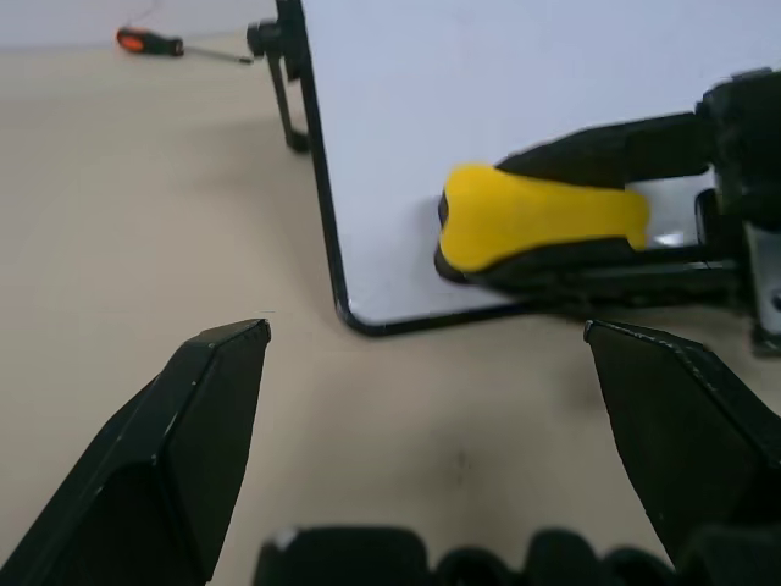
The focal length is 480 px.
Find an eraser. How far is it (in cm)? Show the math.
Pixel: (536, 219)
Opposite edges: (446, 216), (645, 235)
Apparent size = √((645 - 446)² + (235 - 216)²) = 200 px
True size ≈ 6.3 cm
Distance = focal length · true size / apparent size = 480 · 6.3 / 200 = 15.1 cm
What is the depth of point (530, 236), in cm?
14.9
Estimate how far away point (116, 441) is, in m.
0.061
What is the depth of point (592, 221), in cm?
15.1
